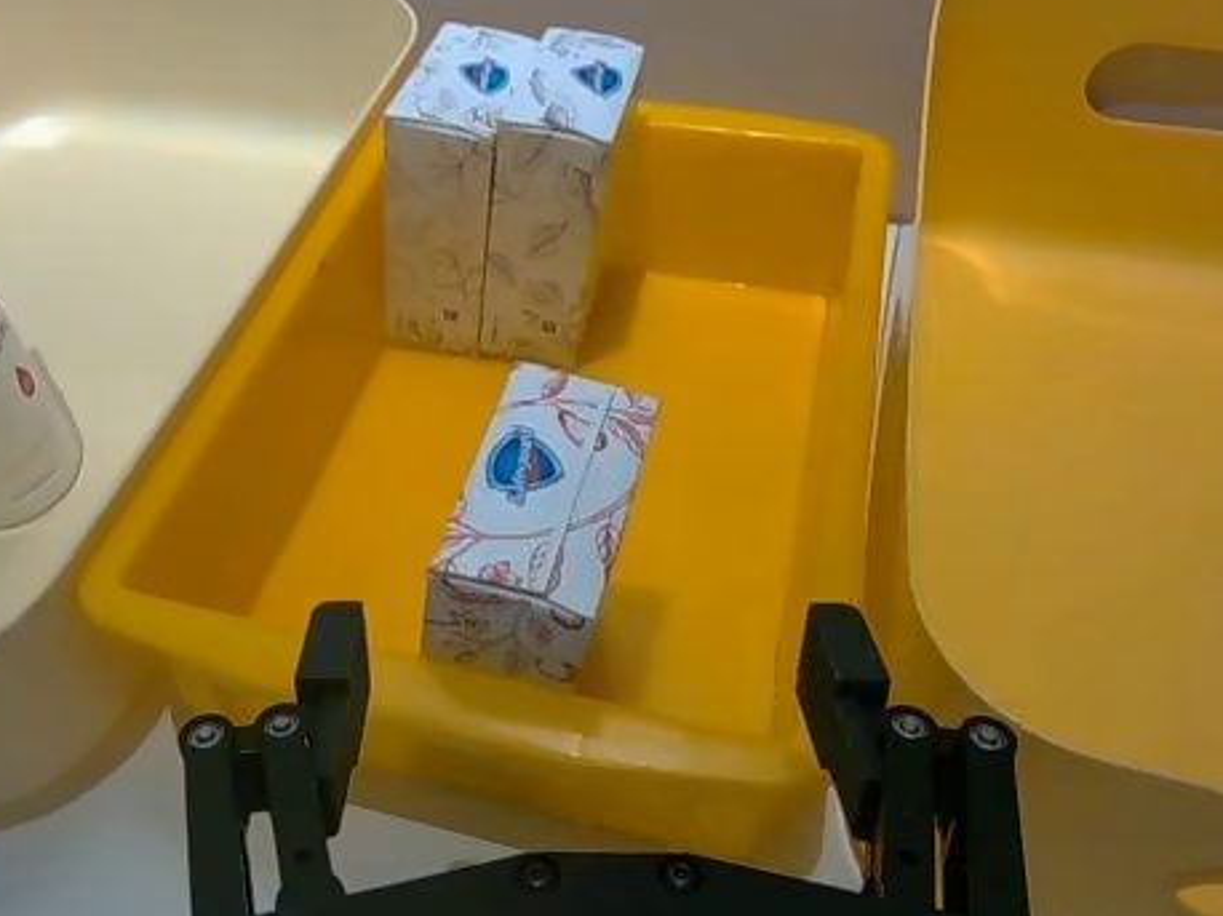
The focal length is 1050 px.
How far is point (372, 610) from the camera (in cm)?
32.5
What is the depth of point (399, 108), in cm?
32.1
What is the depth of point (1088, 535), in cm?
33.6
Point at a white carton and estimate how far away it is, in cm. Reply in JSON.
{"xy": [527, 554], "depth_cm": 20.9}
